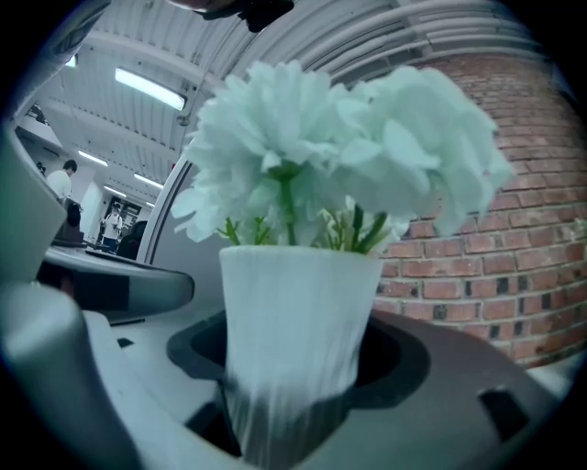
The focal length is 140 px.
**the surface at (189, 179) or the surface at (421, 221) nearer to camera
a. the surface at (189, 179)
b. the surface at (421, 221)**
b.

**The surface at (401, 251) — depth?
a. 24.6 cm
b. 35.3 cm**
b.

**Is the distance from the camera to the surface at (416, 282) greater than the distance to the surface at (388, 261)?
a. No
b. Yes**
a.

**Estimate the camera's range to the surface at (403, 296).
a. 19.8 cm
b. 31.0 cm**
b.

